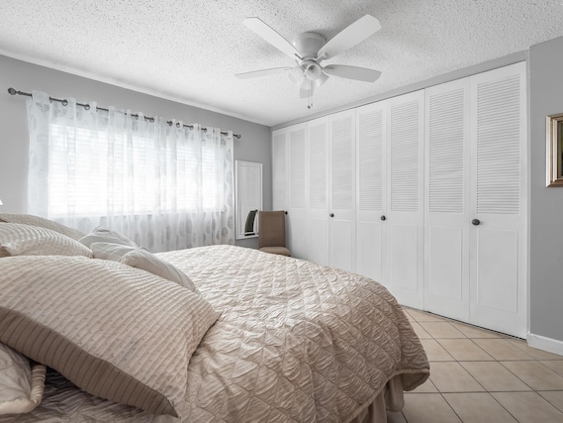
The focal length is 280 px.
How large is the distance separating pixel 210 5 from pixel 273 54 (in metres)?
0.73

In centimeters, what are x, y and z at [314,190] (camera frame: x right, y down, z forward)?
(48, -30, 406)

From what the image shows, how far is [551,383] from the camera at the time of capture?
178 centimetres

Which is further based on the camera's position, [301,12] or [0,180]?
[0,180]

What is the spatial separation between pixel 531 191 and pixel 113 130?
3.94 metres

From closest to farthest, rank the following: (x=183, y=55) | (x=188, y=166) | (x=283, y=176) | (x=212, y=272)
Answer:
(x=212, y=272) → (x=183, y=55) → (x=188, y=166) → (x=283, y=176)

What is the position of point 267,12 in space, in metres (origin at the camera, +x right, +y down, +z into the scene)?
(-0.09, -1.33, 1.91)

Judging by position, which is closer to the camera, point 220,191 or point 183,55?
point 183,55

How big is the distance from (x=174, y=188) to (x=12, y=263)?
282cm

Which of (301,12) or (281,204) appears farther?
(281,204)

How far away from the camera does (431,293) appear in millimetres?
2918

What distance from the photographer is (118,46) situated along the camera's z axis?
7.74 ft

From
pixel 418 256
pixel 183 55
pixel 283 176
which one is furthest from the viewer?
pixel 283 176

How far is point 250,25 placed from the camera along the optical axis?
67.5 inches

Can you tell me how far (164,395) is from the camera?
0.65 m

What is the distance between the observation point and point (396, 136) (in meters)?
3.16

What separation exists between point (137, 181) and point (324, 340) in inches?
113

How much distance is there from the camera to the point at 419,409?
62.9 inches

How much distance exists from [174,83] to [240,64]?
0.89m

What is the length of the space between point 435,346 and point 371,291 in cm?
132

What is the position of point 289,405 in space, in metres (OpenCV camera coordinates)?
(0.03, 0.60, 0.88)

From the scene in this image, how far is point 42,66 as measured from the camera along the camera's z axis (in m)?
2.69

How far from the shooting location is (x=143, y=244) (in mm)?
3264
